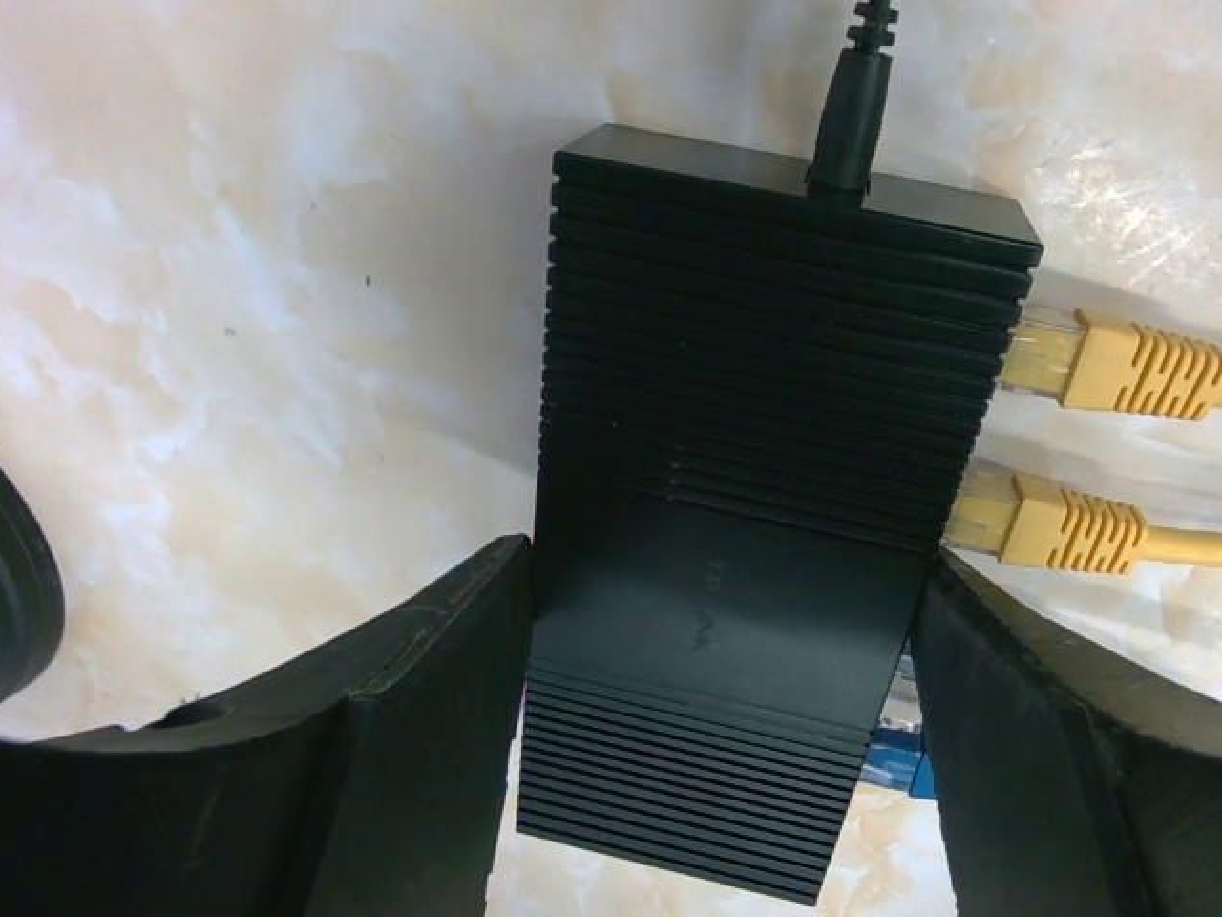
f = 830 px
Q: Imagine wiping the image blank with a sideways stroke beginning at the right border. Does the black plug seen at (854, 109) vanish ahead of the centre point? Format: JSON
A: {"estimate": "yes"}
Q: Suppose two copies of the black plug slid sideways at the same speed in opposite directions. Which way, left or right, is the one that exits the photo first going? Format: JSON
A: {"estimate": "right"}
